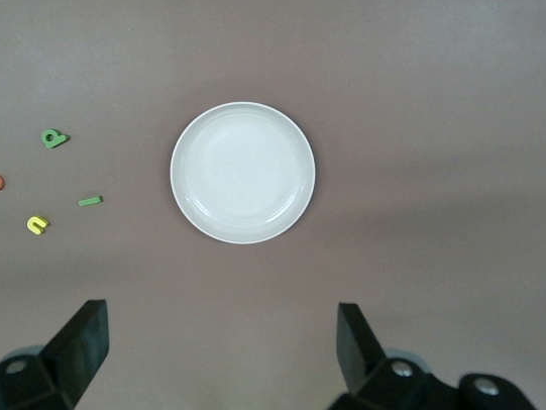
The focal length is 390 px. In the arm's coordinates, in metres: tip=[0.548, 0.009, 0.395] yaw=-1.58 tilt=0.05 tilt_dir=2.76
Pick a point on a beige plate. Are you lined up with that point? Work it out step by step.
Beige plate: pixel (242, 173)
Going straight down, the gripper lands at: (246, 166)
Gap right in the picture ≈ -0.005 m
Gap up in the picture ≈ -0.009 m
Picture right, in the arm's axes = (cos(yaw), sin(yaw)) = (cos(-1.58), sin(-1.58)) = (-0.009, -1.000)
Picture up, in the arm's axes = (-sin(yaw), cos(yaw)) = (1.000, -0.009)
Move = gap right × picture right + gap up × picture up = -0.005 × (-0.009, -1.000) + (-0.009) × (1.000, -0.009) = (-0.009, 0.005) m
Target = tip + move = (0.548, 0.009) + (-0.009, 0.005) = (0.539, 0.014) m
Length of the move = √((-0.009)² + 0.005²) = 0.010 m
Lined up (within 0.02 m)? 0.010 < 0.02, so yes
